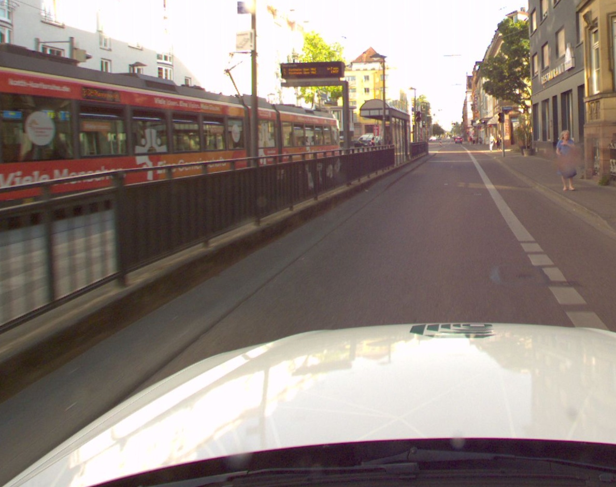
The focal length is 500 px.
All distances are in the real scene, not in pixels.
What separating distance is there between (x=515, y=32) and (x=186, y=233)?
135 feet

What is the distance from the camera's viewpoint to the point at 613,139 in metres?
12.1

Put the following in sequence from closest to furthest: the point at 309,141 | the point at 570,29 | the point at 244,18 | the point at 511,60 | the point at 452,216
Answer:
the point at 244,18 → the point at 452,216 → the point at 570,29 → the point at 309,141 → the point at 511,60

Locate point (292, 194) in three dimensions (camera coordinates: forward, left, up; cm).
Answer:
(872, 20, 80)

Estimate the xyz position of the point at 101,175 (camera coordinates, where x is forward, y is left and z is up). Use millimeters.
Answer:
(12963, 4440, 1640)

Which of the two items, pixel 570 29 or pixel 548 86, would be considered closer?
pixel 570 29

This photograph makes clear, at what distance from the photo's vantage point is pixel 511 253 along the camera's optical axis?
21.2ft

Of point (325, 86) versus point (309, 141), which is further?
point (309, 141)

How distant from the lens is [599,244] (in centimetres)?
647

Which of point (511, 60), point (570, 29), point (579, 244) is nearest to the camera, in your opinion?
point (579, 244)

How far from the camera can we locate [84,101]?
12286 mm

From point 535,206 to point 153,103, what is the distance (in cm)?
1043

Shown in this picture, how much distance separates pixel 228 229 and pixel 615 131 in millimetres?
11135

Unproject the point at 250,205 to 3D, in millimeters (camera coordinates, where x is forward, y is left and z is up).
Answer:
(7117, 690, 510)

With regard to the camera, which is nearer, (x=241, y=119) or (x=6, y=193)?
(x=6, y=193)

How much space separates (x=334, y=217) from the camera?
10145mm

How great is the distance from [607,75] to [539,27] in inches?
632

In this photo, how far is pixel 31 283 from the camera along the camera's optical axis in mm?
5639

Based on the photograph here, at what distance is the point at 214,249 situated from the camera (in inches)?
247

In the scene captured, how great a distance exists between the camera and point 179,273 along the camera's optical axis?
547 cm

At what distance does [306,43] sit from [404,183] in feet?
146

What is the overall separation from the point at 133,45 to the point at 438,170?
22.8 m

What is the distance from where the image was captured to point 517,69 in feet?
123
